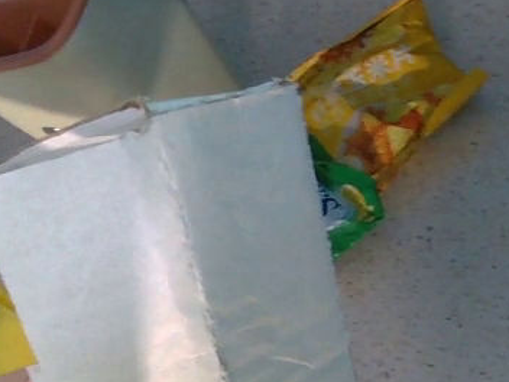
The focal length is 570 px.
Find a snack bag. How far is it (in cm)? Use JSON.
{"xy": [379, 90], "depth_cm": 41.0}
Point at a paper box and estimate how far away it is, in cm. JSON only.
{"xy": [161, 256], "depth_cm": 8.1}
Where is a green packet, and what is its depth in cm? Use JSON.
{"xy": [350, 203], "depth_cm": 39.4}
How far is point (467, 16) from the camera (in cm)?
43.7
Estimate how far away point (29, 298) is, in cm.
9.3
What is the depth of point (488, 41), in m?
0.42
